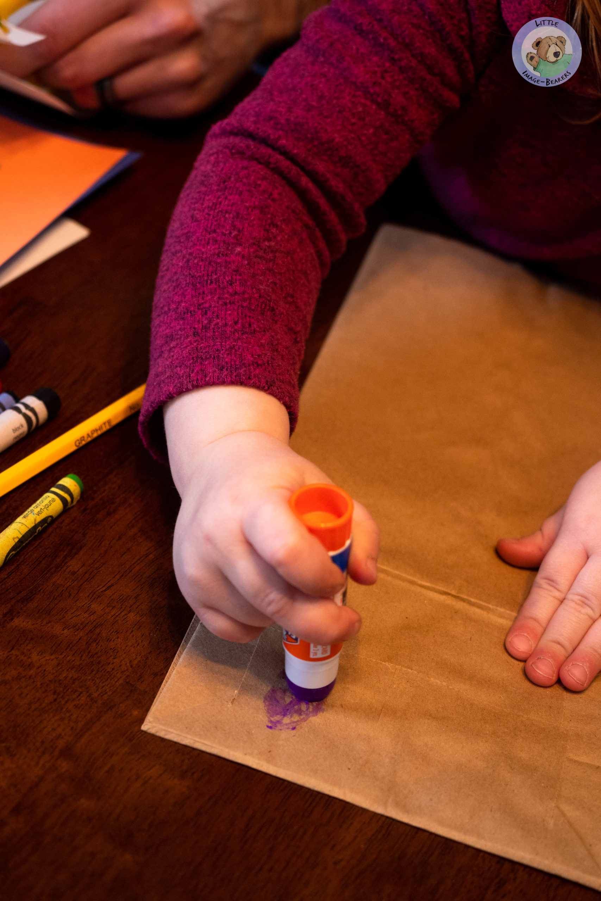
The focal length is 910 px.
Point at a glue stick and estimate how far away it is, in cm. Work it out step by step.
Location: (337, 542)
Edge pixels: (310, 699), (328, 485)
Apparent size = sqrt((328 - 310)^2 + (699 - 485)^2) = 215 px
Physical size: about 7.0 cm
Distance from the camera = focal length * physical size / apparent size = 910 * 7.0 / 215 = 29.6 cm
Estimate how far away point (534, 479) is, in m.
0.419
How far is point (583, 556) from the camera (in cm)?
37.2
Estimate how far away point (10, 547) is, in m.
0.353
